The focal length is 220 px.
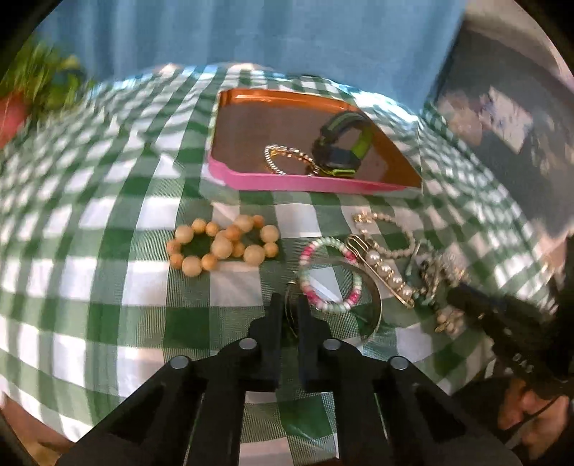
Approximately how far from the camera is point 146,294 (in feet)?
0.366

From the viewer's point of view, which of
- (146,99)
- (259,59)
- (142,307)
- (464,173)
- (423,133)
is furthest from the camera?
(423,133)

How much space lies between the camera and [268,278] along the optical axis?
13.7 centimetres

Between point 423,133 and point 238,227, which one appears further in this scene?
point 423,133

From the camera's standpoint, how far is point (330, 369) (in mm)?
69

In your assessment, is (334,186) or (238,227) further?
(334,186)

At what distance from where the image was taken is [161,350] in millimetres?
96

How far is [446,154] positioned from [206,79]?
1.897 feet

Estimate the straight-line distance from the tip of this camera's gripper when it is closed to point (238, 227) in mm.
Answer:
54

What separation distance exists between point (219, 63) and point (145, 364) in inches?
23.69

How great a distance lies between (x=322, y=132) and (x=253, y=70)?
0.440 metres

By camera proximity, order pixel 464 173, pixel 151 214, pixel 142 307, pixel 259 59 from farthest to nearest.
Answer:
1. pixel 259 59
2. pixel 464 173
3. pixel 151 214
4. pixel 142 307

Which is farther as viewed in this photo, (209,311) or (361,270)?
(361,270)

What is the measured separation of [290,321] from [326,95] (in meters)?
0.461

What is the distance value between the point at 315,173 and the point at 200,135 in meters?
0.132

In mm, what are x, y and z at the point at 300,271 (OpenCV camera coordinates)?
(8, 19, 144)

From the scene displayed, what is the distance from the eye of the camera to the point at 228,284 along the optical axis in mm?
129

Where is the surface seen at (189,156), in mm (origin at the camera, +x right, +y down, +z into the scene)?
(-93, -81, 183)

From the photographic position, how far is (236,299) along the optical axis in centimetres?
12.5

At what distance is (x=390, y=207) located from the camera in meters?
0.204

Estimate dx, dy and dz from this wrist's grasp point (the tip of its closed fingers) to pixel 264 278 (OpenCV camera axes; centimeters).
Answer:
(-1.4, -1.2, 0.6)

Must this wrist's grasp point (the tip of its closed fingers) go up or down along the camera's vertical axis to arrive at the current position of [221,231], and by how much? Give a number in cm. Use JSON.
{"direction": "up", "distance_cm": 4.2}

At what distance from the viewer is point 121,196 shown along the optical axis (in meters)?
0.144

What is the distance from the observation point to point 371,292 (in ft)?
0.480

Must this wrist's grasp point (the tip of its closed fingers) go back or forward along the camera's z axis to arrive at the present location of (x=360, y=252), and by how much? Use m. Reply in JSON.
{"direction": "forward", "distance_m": 0.033}

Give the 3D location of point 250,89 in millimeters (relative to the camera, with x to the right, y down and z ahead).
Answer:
(-63, -259, 304)

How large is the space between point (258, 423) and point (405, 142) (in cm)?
43.9
